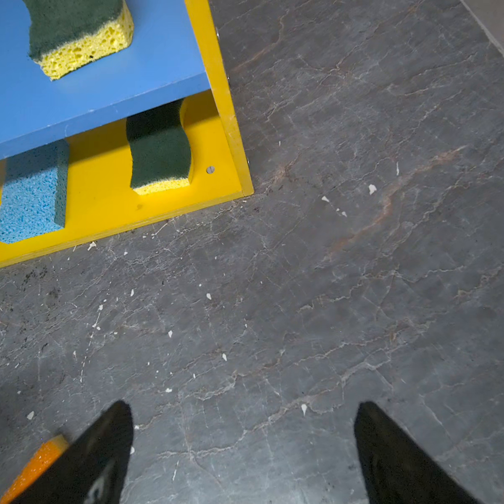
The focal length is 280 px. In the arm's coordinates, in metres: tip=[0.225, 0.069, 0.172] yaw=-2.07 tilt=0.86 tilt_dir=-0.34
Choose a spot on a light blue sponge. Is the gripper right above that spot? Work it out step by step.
Light blue sponge: at (33, 196)
Where the gripper would land: (276, 387)
Offset right in the image ~ -0.272 m
Offset up in the image ~ 0.194 m
Image right, in the arm's axes = (cos(yaw), sin(yaw)) = (cos(-2.07), sin(-2.07)) = (-0.479, -0.878)
Image up, in the arm's axes = (-sin(yaw), cos(yaw)) = (0.878, -0.479)
Move = offset right * image right + offset up * image up = -0.272 * (-0.479, -0.878) + 0.194 * (0.878, -0.479) = (0.301, 0.146) m
Goal = tip + move = (0.225, 0.069) + (0.301, 0.146) = (0.526, 0.215) m
Length of the move = sqrt(0.301**2 + 0.146**2) = 0.335 m
Lined up (within 0.02 m)? 0.335 >= 0.02, so no
